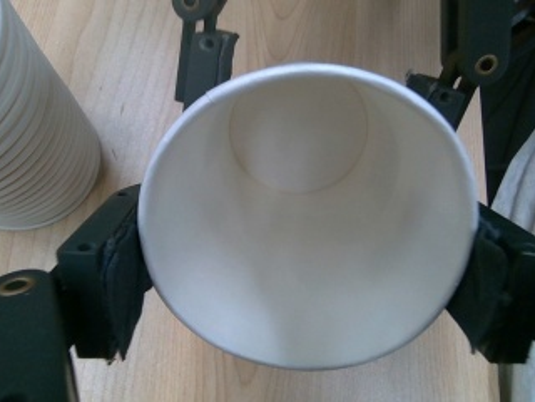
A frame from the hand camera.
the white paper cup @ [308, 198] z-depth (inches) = 5.9
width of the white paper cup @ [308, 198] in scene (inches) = 2.8
